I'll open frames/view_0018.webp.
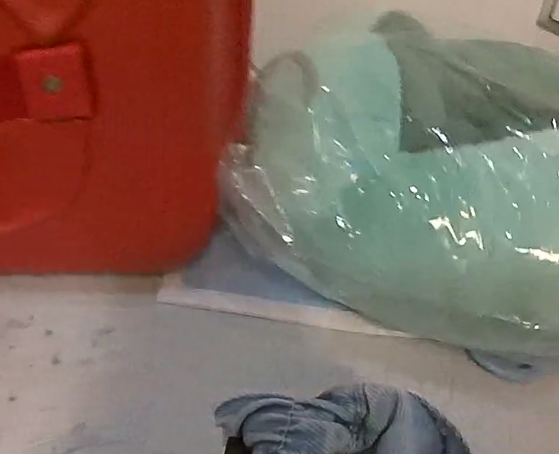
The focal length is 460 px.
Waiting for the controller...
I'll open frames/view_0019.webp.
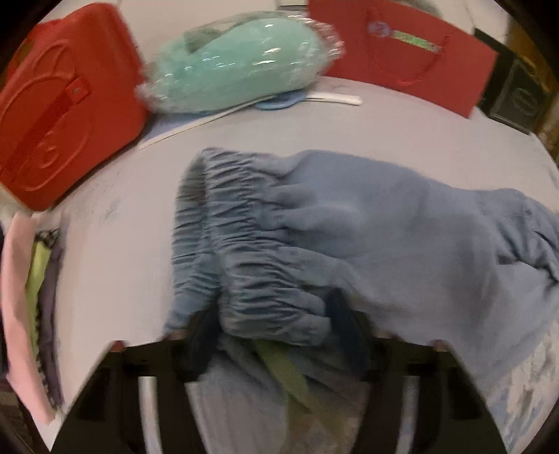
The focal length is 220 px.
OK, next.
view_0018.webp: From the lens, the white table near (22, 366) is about 0.197 m away.
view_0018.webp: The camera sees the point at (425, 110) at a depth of 0.185 m.
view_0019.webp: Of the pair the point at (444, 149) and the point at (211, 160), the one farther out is the point at (444, 149).
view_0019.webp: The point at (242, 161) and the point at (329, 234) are 0.063 m apart.
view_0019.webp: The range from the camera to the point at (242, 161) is 0.109 m.
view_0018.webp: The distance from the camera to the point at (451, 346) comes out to 0.220 m.
